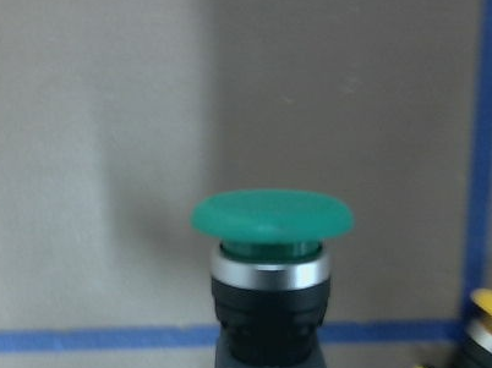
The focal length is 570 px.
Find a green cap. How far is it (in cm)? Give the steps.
Location: (283, 225)
Edges: (192, 224), (351, 224)
Size in pixels = 351 − 192 = 159 px
Real size ≈ 3.9 cm
Depth = focal length × real size / size in pixels = 570 × 3.9 / 159 = 14.0 cm
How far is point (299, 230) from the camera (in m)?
0.129
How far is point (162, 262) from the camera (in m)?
0.226
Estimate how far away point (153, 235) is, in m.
0.224
